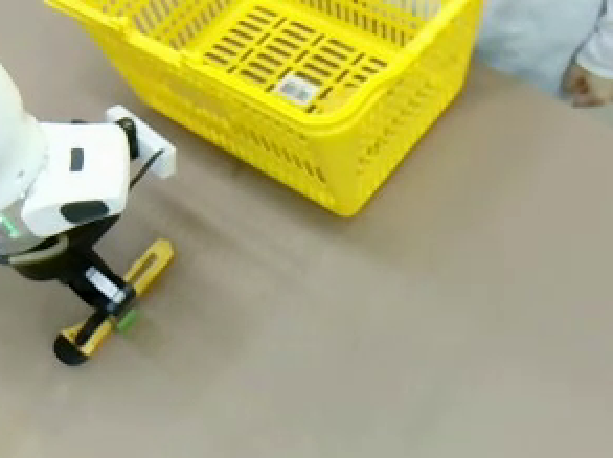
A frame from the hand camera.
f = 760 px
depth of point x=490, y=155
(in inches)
26.9 in

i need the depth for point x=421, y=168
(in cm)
69.8 cm

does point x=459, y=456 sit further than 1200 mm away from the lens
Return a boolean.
false

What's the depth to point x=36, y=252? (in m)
0.534 m

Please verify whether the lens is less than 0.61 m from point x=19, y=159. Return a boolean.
true

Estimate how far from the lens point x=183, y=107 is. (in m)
0.678 m

